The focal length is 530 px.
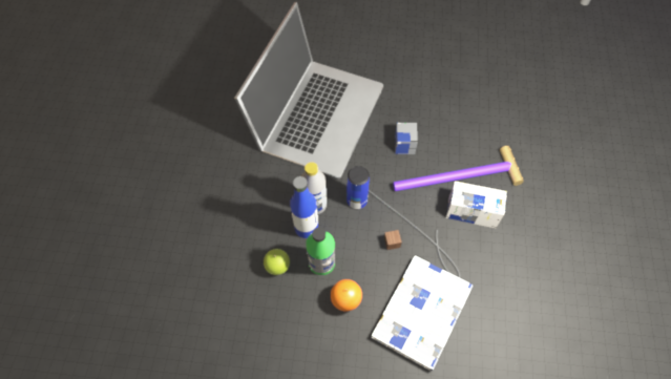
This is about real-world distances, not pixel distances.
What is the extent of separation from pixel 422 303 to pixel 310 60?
0.793m

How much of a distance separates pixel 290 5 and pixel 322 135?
529 millimetres

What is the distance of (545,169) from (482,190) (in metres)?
0.245

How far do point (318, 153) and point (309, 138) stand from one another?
0.189 feet

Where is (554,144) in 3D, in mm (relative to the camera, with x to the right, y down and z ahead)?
(610, -125, 1466)

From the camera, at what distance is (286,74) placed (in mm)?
1471

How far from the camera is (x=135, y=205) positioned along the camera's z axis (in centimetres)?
139.0

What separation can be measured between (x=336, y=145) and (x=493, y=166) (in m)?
0.423

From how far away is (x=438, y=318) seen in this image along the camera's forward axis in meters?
1.211

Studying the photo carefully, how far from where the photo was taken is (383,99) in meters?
1.550

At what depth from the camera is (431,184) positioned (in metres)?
1.394

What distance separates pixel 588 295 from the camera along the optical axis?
1.255m

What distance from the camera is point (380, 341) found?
1.208 m

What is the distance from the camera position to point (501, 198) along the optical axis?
4.246 ft

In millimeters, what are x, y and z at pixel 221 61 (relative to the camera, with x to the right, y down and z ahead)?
(-345, -387, 1626)

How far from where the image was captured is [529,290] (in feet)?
4.145

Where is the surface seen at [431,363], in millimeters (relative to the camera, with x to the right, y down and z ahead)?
(212, 386, 1162)
